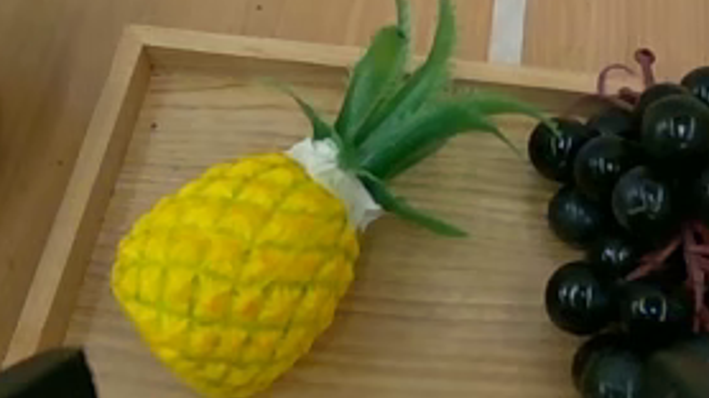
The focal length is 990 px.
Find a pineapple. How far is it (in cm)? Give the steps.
Location: (235, 269)
Opposite edges: (162, 361), (449, 82)
Size in pixels = √((449 - 162)² + (361 - 82)²) = 400 px
Actual size ≈ 10.9 cm
Depth = focal length × actual size / size in pixels = 990 × 10.9 / 400 = 27.0 cm
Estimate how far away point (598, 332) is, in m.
0.284
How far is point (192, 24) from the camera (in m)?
0.372
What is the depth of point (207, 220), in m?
0.256
